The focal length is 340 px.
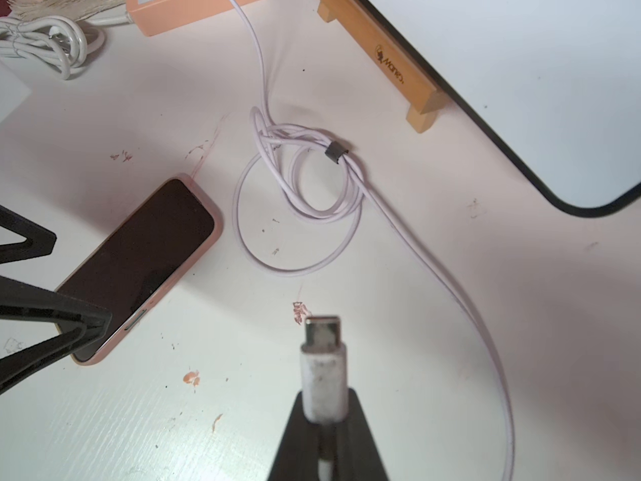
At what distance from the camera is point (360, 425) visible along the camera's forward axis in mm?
82

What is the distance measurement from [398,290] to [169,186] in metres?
0.217

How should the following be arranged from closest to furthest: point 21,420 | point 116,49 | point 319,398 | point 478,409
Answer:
point 319,398 < point 478,409 < point 21,420 < point 116,49

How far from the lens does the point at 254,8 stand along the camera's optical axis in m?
0.367

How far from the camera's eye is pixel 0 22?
399 millimetres

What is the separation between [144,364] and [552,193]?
1.003 feet

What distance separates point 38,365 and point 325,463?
0.556 feet

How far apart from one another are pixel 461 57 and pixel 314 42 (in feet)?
0.571

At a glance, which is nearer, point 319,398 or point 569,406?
point 319,398

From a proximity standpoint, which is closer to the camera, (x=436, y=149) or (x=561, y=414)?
(x=561, y=414)

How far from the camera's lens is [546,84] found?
18.1cm

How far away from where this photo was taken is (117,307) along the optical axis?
0.282 m

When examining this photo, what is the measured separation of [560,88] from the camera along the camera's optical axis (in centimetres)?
17.7

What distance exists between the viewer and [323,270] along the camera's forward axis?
269 mm

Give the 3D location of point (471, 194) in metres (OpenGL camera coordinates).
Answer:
(0.119, 0.035, -0.265)

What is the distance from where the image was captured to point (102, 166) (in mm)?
338

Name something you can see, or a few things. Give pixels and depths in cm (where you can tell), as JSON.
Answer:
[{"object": "wooden stand", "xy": [367, 42], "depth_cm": 25.9}, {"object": "charging cable", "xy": [299, 212]}]

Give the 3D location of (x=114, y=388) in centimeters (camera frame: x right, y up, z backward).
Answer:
(-15.9, -10.5, -27.1)
